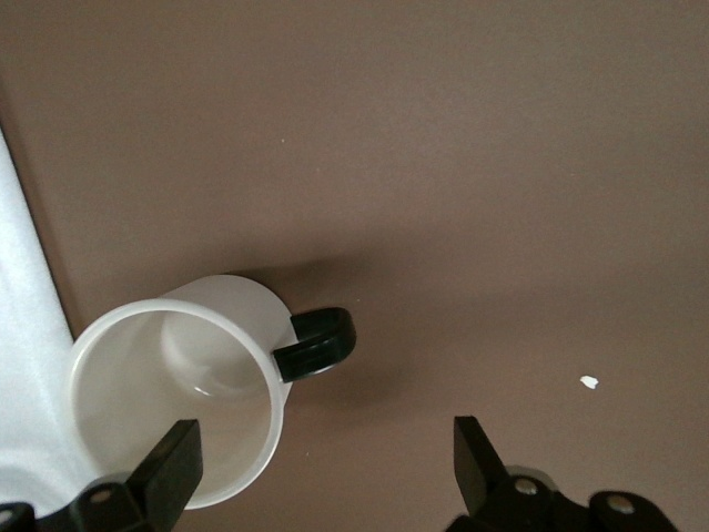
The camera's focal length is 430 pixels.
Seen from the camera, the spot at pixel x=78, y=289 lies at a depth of 260mm.
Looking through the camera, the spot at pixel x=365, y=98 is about 239mm away.
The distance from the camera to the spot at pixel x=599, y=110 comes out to 237mm.
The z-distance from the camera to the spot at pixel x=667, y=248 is 248mm.
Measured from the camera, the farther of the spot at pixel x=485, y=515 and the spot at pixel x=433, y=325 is the spot at pixel x=433, y=325.
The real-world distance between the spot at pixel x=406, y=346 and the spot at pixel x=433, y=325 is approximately 21mm.
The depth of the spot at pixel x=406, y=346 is 261mm.
